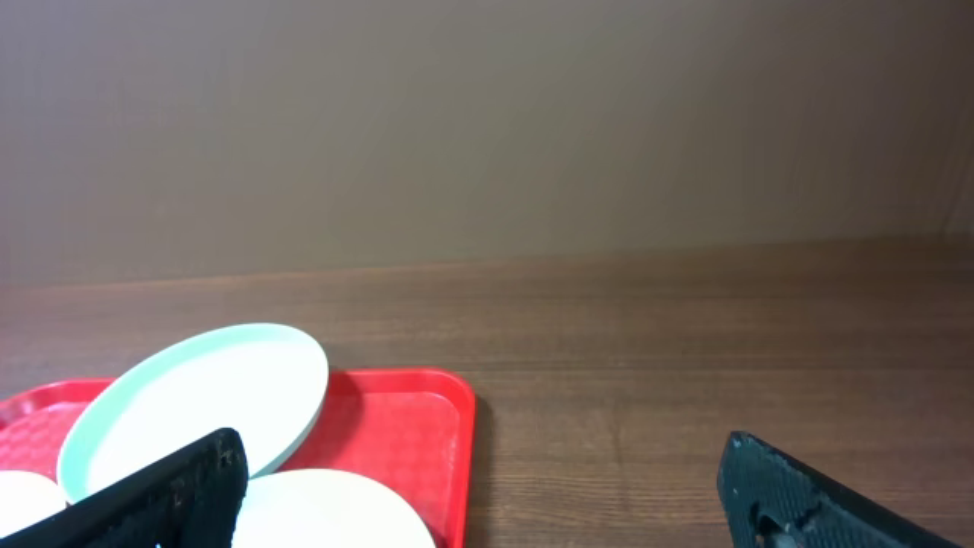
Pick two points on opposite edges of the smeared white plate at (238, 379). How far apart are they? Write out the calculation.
Physical size ≈ 18.4 cm
Edge pixels: (75, 425), (325, 389)
Size in pixels = √((325 - 75)² + (425 - 389)²) = 253 px
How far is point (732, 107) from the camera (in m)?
0.536
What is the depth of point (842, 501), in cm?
6.6
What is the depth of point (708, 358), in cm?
41.2
